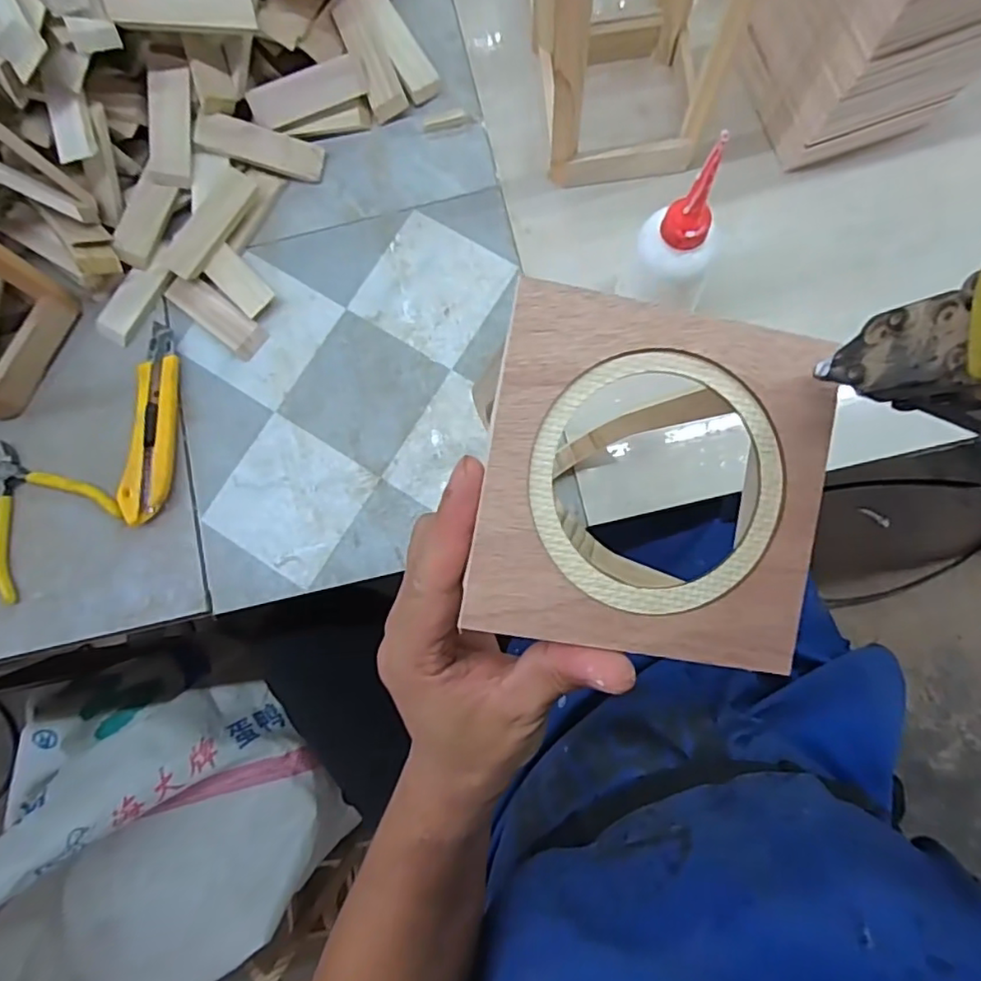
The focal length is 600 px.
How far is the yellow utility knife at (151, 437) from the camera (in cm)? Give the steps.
Edge pixels: (166, 325), (131, 527)
Real size across the line of sight: about 16.5 cm
Size in pixels = sqrt((166 - 131)^2 + (527 - 325)^2) = 205 px
Depth = focal length * real size / size in pixels = 600 * 16.5 / 205 = 48.3 cm
